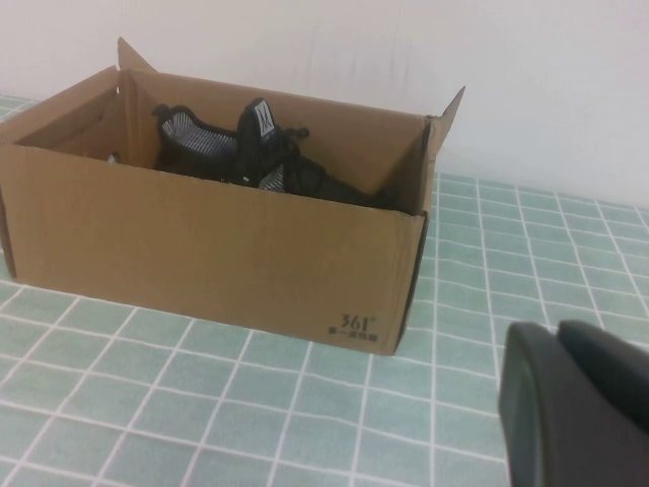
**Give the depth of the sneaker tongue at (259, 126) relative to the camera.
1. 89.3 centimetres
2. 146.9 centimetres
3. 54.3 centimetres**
3.

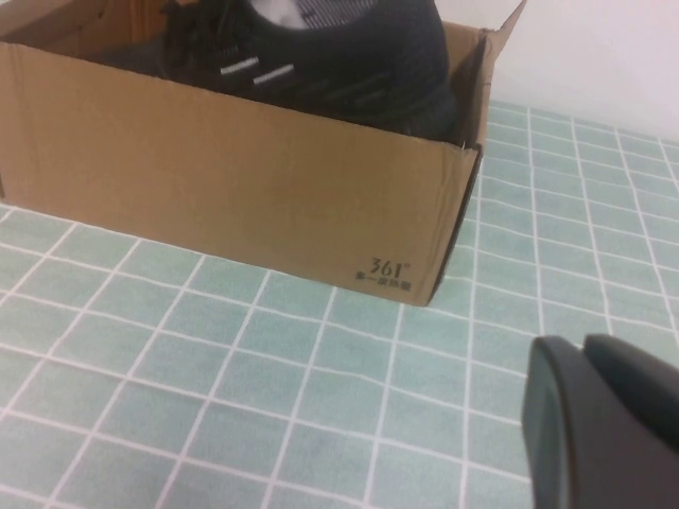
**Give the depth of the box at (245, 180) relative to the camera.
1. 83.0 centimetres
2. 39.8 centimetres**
2.

